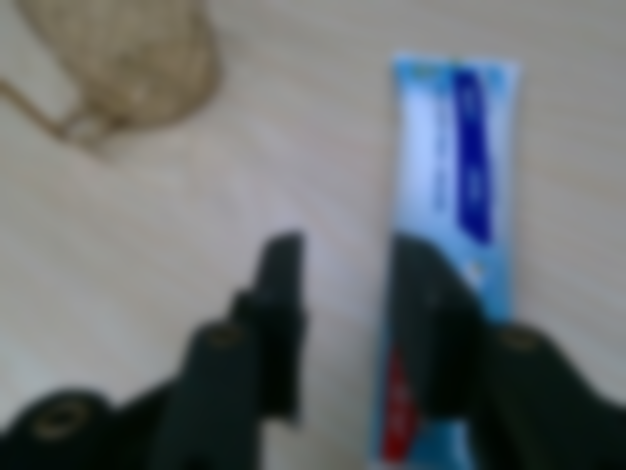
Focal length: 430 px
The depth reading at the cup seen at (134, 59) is 7 inches.
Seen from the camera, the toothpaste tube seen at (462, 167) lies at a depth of 6 inches.
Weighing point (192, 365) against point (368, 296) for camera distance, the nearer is point (192, 365).
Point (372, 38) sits 9 inches from the camera.
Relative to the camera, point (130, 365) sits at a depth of 6 inches.
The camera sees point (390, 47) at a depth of 9 inches.
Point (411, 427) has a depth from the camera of 4 inches.
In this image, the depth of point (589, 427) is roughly 2 inches.
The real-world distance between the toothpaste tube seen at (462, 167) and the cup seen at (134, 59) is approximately 6 inches.
